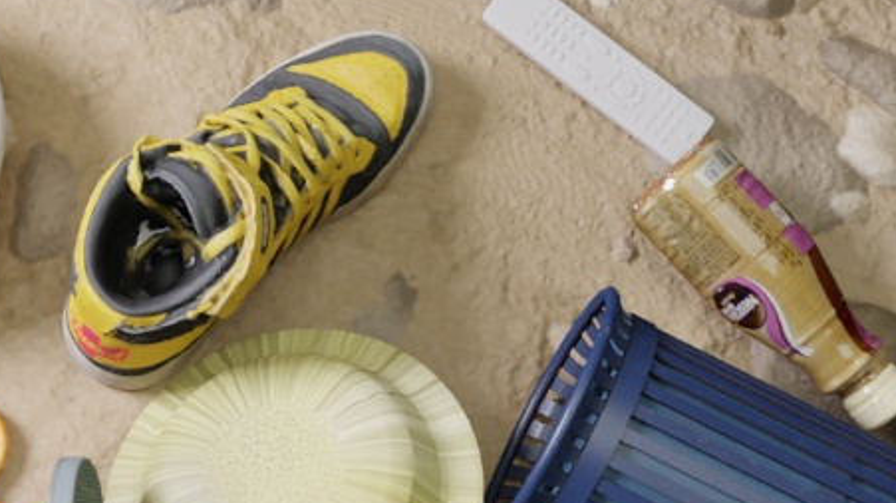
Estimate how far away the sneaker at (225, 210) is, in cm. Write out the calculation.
Edge pixels: (68, 346), (408, 41)
Actual size across the view ≈ 21.9 cm
Size in pixels = √((408 - 68)² + (346 - 41)²) = 457 px
Focal length ≈ 1820 px
Distance from the camera = focal length × actual size / size in pixels = 1820 × 21.9 / 457 = 87.2 cm
